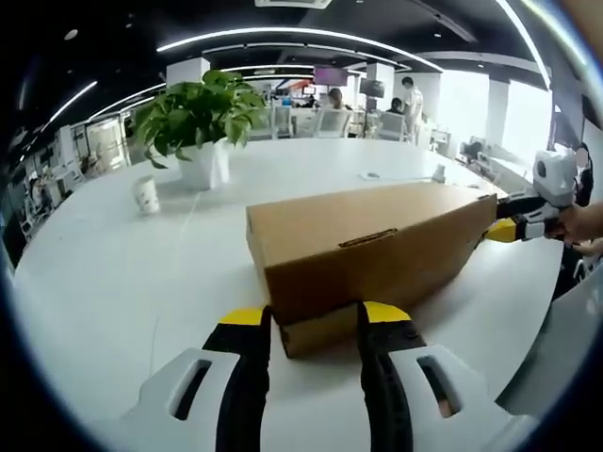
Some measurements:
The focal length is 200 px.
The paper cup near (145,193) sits 34cm from the camera.
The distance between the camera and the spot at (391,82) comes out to 486cm.
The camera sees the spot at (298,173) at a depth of 57cm.
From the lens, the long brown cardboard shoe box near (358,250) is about 10cm away.
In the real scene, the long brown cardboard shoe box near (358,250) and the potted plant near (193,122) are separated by 44cm, point to point.
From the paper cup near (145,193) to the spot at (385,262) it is 49cm.
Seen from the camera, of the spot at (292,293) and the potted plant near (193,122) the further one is the potted plant near (193,122).
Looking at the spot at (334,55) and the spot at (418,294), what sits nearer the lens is the spot at (418,294).
